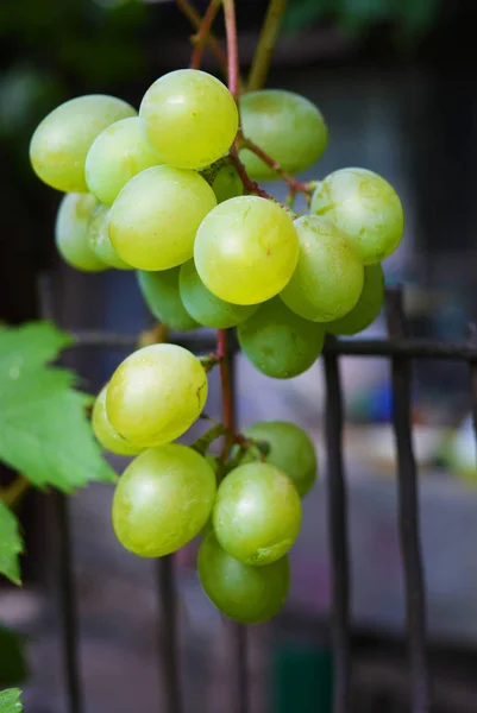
Q1. Next, the distance between the green grape at (163, 500) and the bunch of green grapes at (215, 283). In inches, please. Number only.
A1. 2

Q2. Next, the distance between the spot at pixel (321, 232) and the spot at pixel (62, 143). In inches, please. Number only.
A2. 3

Q3. Depth of the bunch of green grapes from the viewer? In inches, please. Number only.
A3. 9

Q4. depth of the green grape at (163, 500)
In inches, please. Number only.
A4. 10

Q5. Estimate the camera's range to the spot at pixel (356, 214). In inches, please. Number only.
A5. 10

Q6. What's the range from the camera to the spot at pixel (338, 221)? In inches, please. Number only.
A6. 10

Q7. From this vantage point, how far off is the spot at pixel (62, 143)? In inches, please. Number only.
A7. 11

Q8. If I'm looking through this camera, how far away is the spot at pixel (321, 232)? In inches, please. Number only.
A8. 10

